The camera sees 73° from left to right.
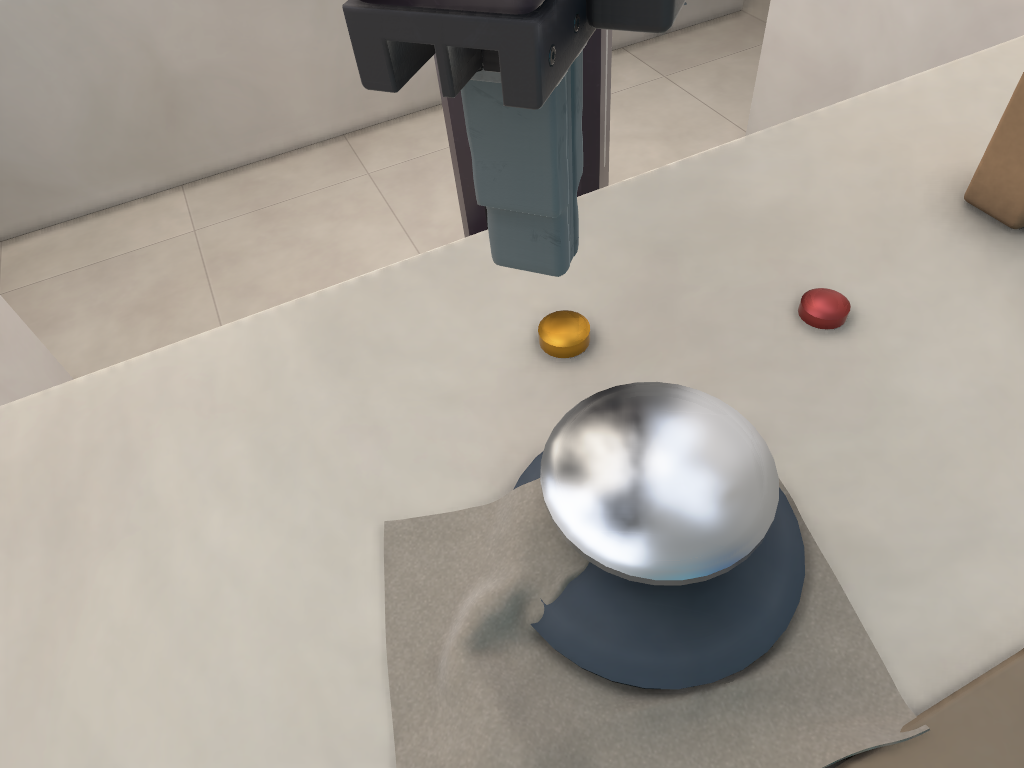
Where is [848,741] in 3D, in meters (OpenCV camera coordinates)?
(0.147, 0.156, 0.299)

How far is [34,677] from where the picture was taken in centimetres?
35.6

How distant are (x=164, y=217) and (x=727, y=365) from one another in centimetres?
189.5

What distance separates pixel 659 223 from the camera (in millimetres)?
557

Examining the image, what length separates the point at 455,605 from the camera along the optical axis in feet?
1.18

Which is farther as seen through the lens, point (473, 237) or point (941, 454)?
point (473, 237)

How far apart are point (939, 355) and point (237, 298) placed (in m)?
1.55

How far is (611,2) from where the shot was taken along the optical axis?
0.17 meters

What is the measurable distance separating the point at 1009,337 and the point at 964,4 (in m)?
1.13

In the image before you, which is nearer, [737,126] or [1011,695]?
[1011,695]

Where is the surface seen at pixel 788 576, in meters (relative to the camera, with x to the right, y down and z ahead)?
(0.138, 0.096, 0.342)

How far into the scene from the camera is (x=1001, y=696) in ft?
1.00

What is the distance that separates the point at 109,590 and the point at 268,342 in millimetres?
195

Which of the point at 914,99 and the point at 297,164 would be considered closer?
the point at 914,99

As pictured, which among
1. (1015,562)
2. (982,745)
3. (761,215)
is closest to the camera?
(982,745)

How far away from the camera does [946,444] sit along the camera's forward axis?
15.74 inches

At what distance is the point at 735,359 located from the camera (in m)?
0.46

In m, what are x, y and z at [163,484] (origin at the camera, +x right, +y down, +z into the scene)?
(-0.218, 0.063, 0.430)

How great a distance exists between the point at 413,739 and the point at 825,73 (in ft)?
5.58

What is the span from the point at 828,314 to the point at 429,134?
72.31 inches

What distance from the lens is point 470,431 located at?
1.430ft

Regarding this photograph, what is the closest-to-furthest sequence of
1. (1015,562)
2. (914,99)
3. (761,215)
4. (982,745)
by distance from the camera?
1. (982,745)
2. (1015,562)
3. (761,215)
4. (914,99)

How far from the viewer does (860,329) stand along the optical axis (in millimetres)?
463
